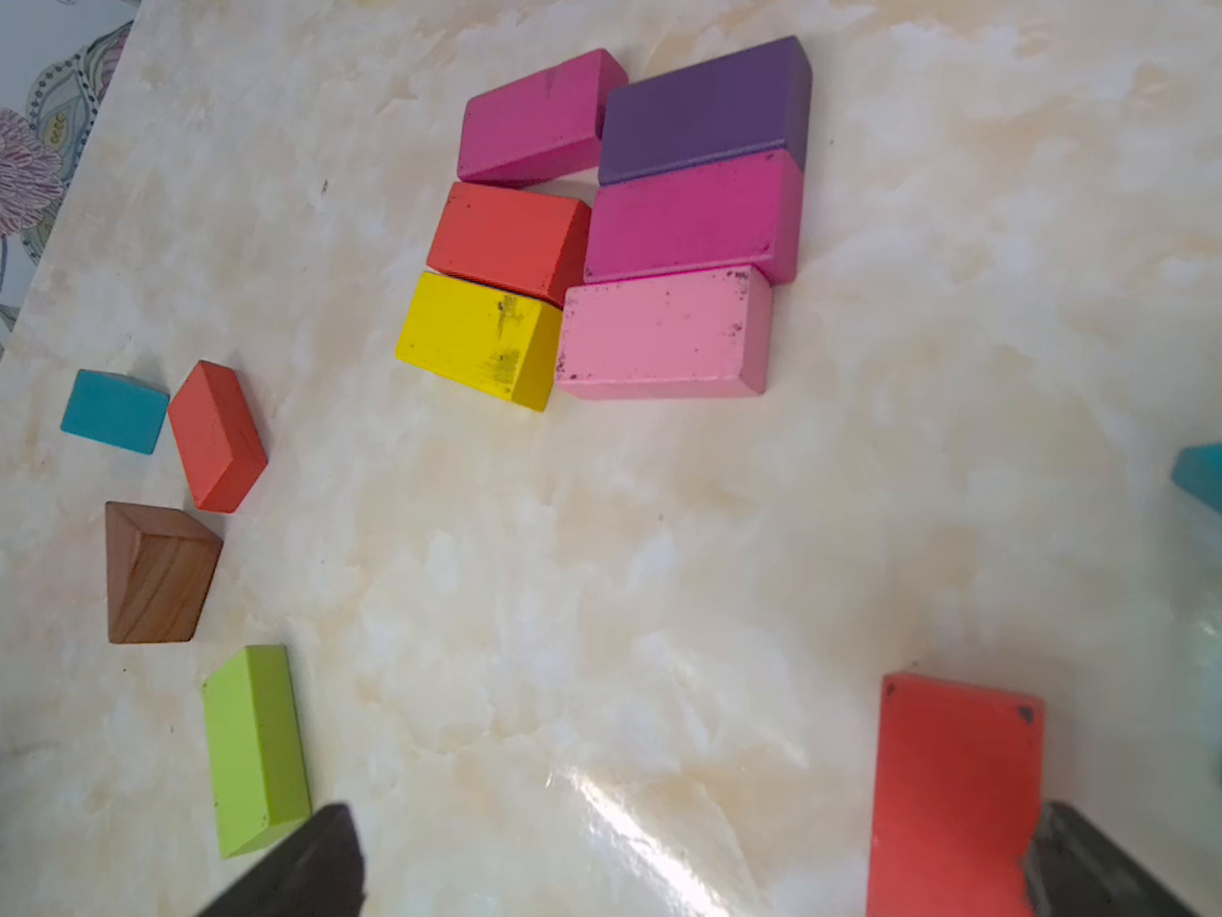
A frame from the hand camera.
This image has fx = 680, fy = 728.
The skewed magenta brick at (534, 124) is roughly 3.3 cm across.
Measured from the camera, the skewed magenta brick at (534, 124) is 22.2 cm away.
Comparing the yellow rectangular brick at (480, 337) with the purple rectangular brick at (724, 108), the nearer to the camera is the purple rectangular brick.
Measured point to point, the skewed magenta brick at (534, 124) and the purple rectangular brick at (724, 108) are 7.2 cm apart.
